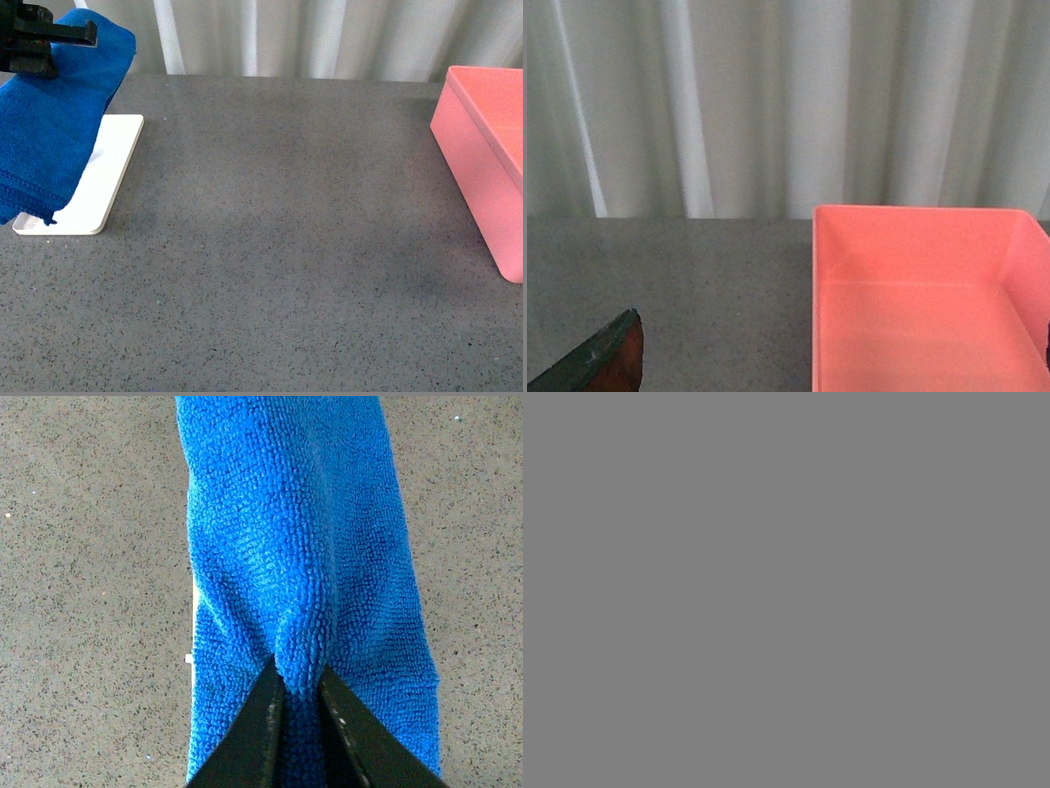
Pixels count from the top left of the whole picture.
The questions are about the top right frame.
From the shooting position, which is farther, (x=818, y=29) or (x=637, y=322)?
(x=818, y=29)

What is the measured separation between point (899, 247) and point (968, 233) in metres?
0.080

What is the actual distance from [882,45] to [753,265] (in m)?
0.334

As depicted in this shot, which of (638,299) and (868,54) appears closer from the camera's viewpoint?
(638,299)

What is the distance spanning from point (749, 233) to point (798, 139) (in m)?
0.152

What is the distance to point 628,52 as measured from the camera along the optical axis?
0.661 meters

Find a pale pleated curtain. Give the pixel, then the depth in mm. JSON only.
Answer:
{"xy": [770, 63], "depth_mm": 665}

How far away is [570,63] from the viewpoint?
63.0cm

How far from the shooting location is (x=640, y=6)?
64.0 centimetres

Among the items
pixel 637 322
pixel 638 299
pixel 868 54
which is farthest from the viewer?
pixel 868 54

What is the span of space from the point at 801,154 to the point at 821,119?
0.060 meters

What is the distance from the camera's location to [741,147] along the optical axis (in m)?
0.707

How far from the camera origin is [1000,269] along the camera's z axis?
0.579m

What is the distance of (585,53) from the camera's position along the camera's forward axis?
0.631 metres

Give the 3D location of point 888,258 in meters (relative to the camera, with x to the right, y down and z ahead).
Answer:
(0.120, 0.075, 0.582)

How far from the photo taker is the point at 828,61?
636 mm

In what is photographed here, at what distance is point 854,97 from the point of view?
66.5 centimetres

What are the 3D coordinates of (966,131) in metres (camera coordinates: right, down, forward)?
(0.247, -0.091, 0.681)
